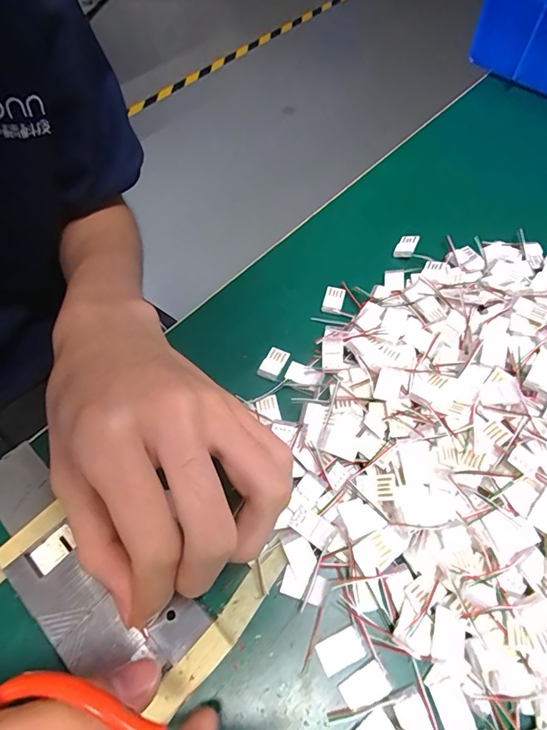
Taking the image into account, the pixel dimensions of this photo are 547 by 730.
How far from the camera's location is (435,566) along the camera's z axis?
178 mm

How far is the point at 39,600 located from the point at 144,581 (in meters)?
0.066

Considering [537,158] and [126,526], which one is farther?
[537,158]

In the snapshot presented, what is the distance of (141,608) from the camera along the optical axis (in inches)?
6.07

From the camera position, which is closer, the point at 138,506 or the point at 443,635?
the point at 138,506

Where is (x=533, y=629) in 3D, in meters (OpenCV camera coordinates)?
(0.099, 0.100, 0.161)

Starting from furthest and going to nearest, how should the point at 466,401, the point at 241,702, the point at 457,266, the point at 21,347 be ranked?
1. the point at 21,347
2. the point at 457,266
3. the point at 466,401
4. the point at 241,702

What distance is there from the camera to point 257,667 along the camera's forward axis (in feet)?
0.561

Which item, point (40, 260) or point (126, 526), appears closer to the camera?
point (126, 526)

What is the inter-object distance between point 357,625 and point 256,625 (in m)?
0.042

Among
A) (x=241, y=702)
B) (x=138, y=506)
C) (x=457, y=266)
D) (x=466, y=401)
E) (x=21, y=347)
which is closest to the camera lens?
(x=138, y=506)

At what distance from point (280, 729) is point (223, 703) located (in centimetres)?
2.4

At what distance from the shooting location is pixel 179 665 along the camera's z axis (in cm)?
16.4

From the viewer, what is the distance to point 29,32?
0.801 feet

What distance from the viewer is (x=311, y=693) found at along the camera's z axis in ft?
0.547

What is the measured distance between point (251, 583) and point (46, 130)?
298 mm

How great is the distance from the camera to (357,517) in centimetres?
18.6

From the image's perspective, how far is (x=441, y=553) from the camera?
177 mm

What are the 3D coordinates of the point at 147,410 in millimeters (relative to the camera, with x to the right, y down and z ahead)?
(-45, 16, 152)

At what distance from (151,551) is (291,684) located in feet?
0.276

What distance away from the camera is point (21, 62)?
24.9cm

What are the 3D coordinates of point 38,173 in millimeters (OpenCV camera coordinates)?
(-161, -131, 292)

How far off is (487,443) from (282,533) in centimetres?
10.0
